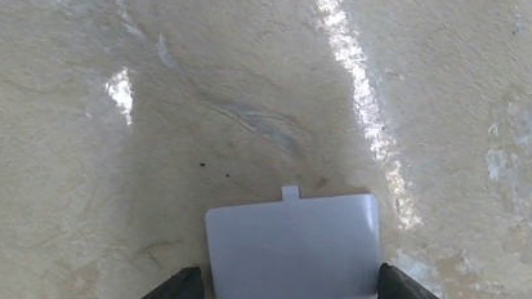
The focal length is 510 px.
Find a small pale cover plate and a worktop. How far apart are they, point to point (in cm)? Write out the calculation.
Small pale cover plate: pixel (293, 253), depth ≈ 14.3 cm
Worktop: pixel (488, 53), depth ≈ 13.6 cm
Difference in the image plane ≈ 7.6 cm
Depth difference = 14.3 − 13.6 = 0.7 cm
Total distance = √(difference in the image plane² + depth difference²) = √(7.6² + 0.7²) = 7.6 cm
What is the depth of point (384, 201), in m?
0.15
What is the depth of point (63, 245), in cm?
14.4
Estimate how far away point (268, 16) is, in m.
0.13
